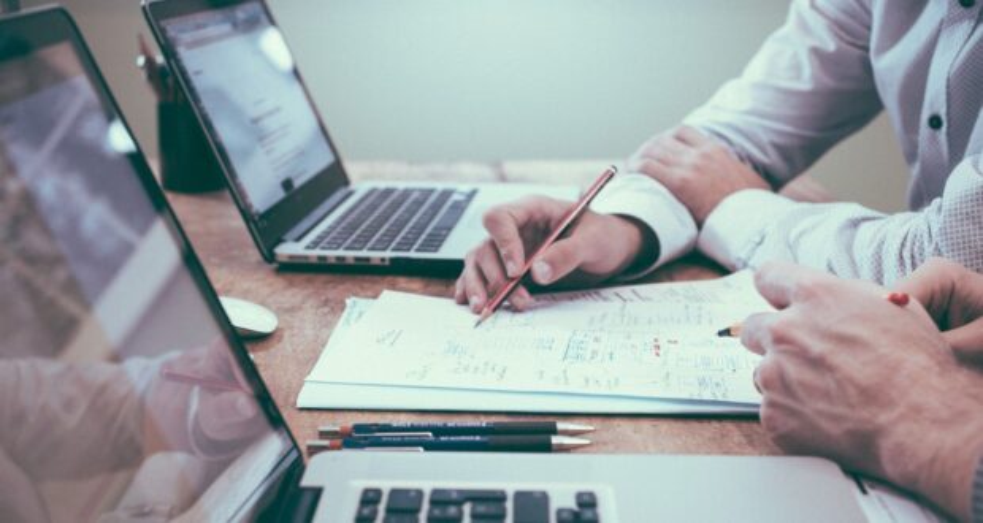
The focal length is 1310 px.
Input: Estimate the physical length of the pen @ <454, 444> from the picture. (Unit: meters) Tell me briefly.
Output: around 0.148 m
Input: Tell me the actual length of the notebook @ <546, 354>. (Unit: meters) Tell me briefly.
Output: 0.265 m or so.
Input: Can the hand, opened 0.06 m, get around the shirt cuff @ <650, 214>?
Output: Nope.
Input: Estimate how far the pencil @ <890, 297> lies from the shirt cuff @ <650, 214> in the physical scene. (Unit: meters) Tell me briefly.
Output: Approximately 0.297 m.
